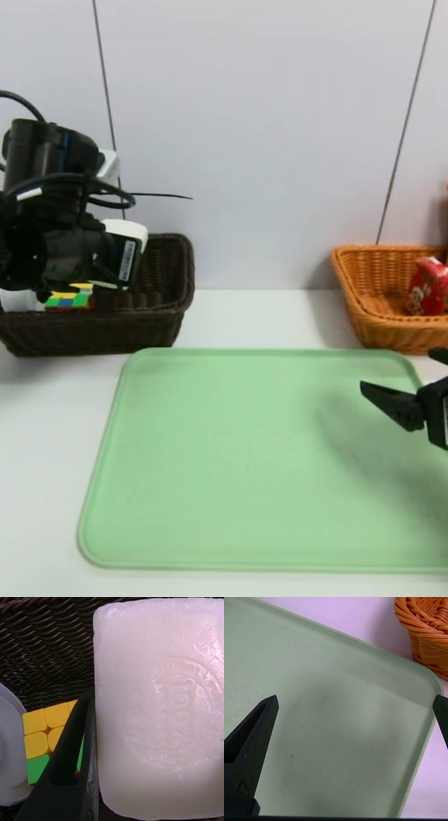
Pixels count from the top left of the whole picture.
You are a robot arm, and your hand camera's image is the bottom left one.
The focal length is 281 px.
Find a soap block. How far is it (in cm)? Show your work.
Location: (171, 711)
Endpoints: (170, 598), (174, 819)
Span in pixels = sqrt((174 - 170)^2 + (819 - 598)^2) = 221 px
Real span: about 8.8 cm
Depth = focal length * real span / span in pixels = 281 * 8.8 / 221 = 11.2 cm
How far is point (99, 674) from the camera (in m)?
0.12
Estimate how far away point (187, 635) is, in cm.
10.7
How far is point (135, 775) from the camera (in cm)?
11.1
